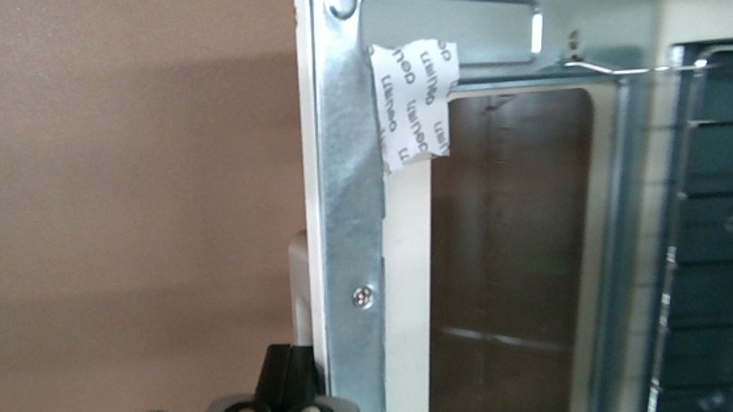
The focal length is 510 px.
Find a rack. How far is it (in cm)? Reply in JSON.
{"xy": [706, 269], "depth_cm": 17.5}
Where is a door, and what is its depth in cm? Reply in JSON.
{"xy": [351, 206], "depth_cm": 13.0}
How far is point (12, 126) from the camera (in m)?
0.230
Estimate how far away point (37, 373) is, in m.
0.257
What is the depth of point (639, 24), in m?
0.165
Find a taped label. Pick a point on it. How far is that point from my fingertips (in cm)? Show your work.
Where the fingertips would meet: at (298, 366), depth ~ 15.5 cm
Taped label: at (414, 103), depth ~ 13.2 cm
Ahead = object depth - fingertip depth = 13.2 - 15.5 = -2.3 cm
Right of the fingertips ~ 3.2 cm
Down from the fingertips ~ -7.7 cm
Straight-line distance = sqrt(ahead**2 + right**2 + down**2) = sqrt((-2.3)**2 + 3.2**2 + (-7.7)**2) = 8.6 cm
